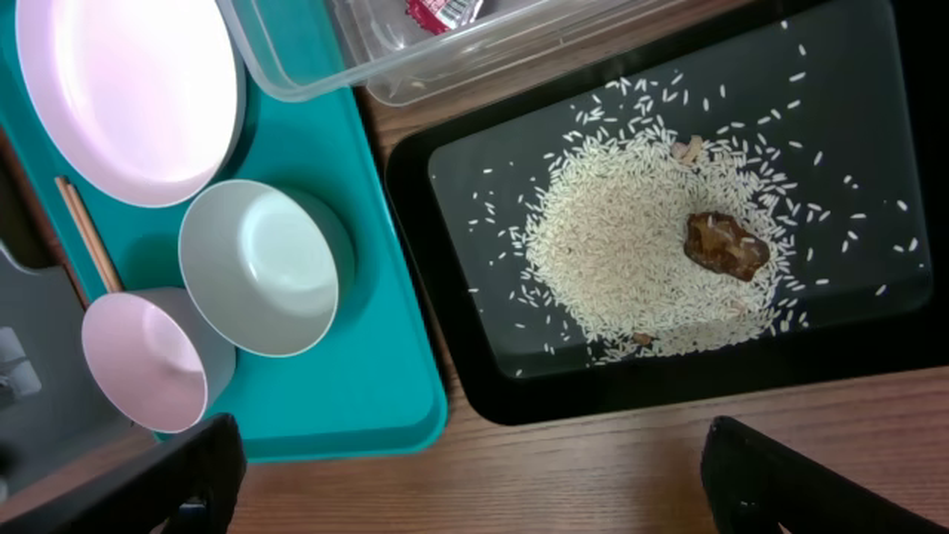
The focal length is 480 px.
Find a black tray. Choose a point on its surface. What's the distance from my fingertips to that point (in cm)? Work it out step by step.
Where the fingertips would meet: at (469, 441), depth ≈ 9.5 cm
Black tray: at (887, 343), depth ≈ 24.8 cm
Ahead = object depth - fingertip depth = 24.8 - 9.5 = 15.3 cm
Right of the fingertips ≈ 21.8 cm
Down from the fingertips ≈ 0.6 cm
Total distance = sqrt(ahead^2 + right^2 + down^2) = sqrt(15.3^2 + 21.8^2 + 0.6^2) = 26.6 cm
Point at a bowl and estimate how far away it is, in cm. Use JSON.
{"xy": [264, 246], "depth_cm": 35.4}
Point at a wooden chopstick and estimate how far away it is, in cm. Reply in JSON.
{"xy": [70, 195], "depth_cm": 39.5}
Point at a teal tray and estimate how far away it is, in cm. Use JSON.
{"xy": [341, 401], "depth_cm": 38.6}
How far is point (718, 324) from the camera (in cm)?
28.5
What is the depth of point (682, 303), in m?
0.287
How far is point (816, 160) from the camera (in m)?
0.248
